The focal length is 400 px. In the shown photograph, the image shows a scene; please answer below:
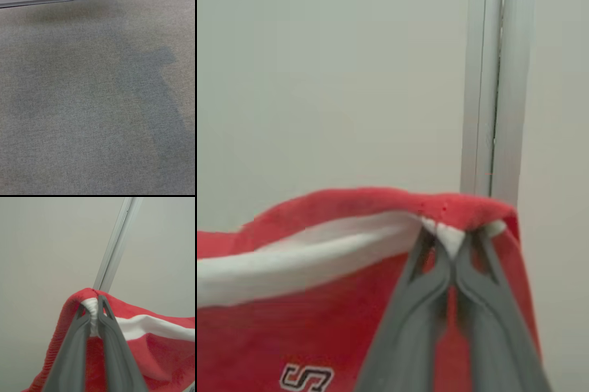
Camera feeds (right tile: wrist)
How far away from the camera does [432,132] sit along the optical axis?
1.643 feet

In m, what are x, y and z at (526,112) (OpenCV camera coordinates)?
(0.156, -0.099, 0.446)

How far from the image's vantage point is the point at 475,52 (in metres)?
0.47

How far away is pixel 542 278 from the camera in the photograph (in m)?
0.45

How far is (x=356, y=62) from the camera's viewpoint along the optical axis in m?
0.53

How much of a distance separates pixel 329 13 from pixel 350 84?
0.10m

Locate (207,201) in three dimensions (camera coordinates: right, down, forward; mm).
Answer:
(-282, 9, 654)

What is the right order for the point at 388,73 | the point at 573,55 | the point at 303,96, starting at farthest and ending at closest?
1. the point at 303,96
2. the point at 388,73
3. the point at 573,55

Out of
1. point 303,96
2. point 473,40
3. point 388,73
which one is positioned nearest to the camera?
point 473,40

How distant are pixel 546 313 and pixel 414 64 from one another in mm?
353

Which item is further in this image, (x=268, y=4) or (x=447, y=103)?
(x=268, y=4)

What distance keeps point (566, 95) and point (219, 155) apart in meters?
0.51

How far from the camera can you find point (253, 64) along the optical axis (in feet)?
1.95

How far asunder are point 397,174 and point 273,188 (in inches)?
7.68

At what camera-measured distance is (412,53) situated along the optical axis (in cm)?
50.2

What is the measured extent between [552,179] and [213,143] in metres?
0.50

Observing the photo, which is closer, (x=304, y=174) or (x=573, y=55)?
(x=573, y=55)

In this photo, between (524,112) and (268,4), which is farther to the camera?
(268,4)

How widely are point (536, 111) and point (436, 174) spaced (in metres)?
0.15

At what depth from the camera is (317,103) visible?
0.56 metres

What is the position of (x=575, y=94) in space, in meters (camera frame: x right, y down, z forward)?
(0.206, -0.116, 0.420)

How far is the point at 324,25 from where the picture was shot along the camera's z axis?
545 mm

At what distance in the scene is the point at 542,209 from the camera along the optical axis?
1.463ft
